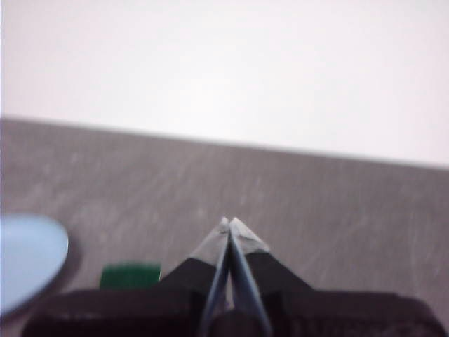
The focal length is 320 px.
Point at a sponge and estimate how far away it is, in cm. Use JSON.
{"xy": [131, 274], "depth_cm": 36.5}
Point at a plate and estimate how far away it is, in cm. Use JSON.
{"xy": [28, 256], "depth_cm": 42.4}
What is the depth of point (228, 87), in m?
0.769
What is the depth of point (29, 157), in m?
0.702
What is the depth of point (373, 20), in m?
0.651
